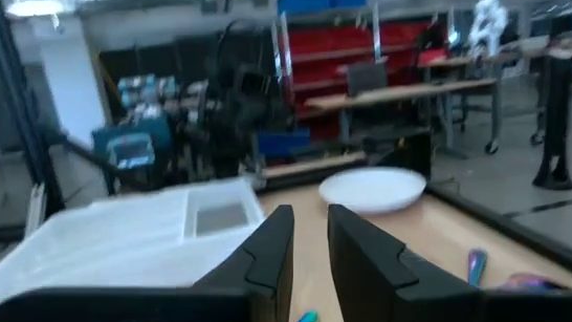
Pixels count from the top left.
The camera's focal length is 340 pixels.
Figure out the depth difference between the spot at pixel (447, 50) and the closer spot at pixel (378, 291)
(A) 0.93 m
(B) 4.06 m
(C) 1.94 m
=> (B)
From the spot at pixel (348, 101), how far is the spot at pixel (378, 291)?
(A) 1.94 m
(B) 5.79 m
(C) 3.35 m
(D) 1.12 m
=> (C)
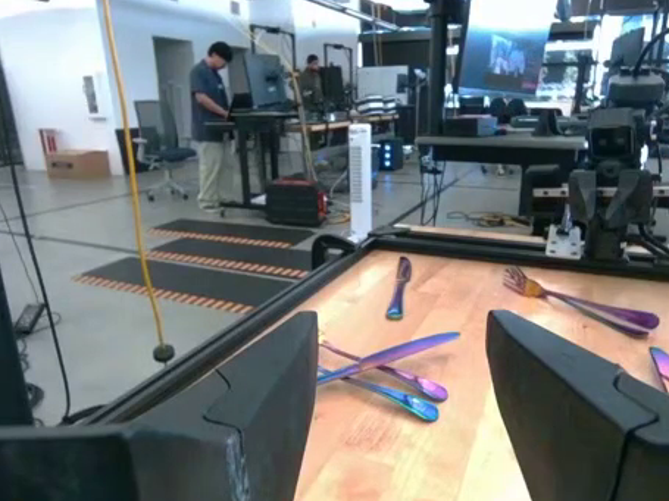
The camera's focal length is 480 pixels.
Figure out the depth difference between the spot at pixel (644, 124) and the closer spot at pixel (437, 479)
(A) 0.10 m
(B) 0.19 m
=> (B)
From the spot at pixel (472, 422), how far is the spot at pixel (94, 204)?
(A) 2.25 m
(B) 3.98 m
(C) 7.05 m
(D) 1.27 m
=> (B)
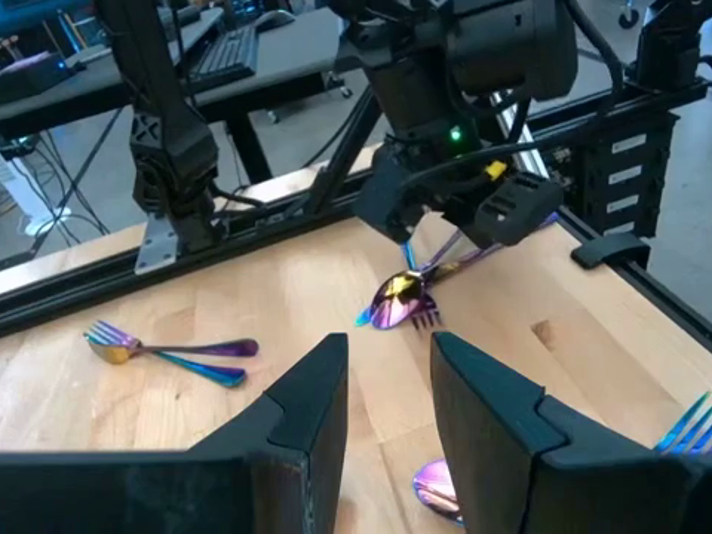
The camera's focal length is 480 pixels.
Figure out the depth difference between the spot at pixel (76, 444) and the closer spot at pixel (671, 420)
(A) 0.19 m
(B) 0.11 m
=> (B)
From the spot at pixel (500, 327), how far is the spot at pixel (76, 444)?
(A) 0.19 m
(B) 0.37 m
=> (B)
